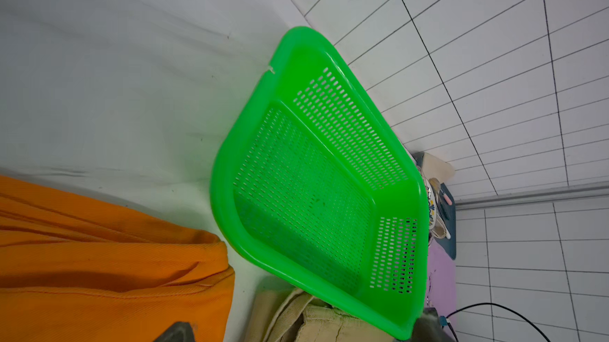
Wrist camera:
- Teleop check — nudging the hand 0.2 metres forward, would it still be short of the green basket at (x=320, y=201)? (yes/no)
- Yes.
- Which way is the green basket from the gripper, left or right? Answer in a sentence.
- In this image, the green basket sits on the gripper's right.
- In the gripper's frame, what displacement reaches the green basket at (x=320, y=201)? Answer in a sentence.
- The TCP reaches the green basket at (x=320, y=201) after a tool-frame translation of 0.053 metres right, 0.091 metres down and 0.271 metres forward.
